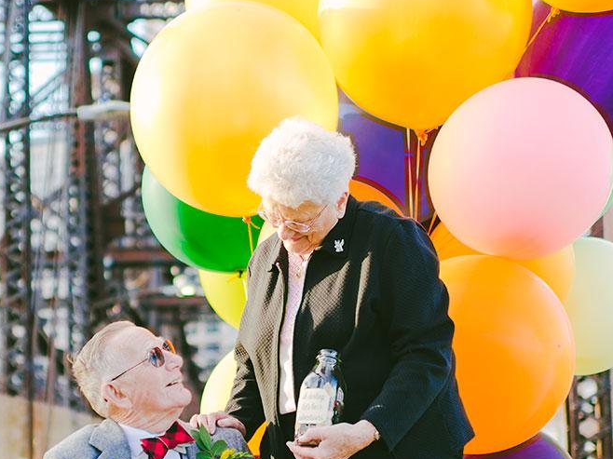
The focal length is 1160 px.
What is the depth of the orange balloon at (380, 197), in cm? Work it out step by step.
Edges: (350, 188), (401, 206)
Actual size ≈ 17.0 cm
Size in pixels = √((401 − 350)² + (206 − 188)²) = 54 px
Depth = focal length × actual size ÷ size in pixels = 1160 × 17.0 ÷ 54 = 365.2 cm
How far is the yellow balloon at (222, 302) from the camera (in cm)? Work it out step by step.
Edges: (236, 272), (236, 329)
Actual size ≈ 21.4 cm
Size in pixels = 329 − 272 = 57 px
Depth = focal length × actual size ÷ size in pixels = 1160 × 21.4 ÷ 57 = 435.5 cm
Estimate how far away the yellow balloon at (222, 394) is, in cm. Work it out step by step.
Edges: (217, 363), (258, 458)
Actual size ≈ 35.5 cm
Size in pixels = √((258 − 217)² + (458 − 363)²) = 103 px
Depth = focal length × actual size ÷ size in pixels = 1160 × 35.5 ÷ 103 = 399.8 cm
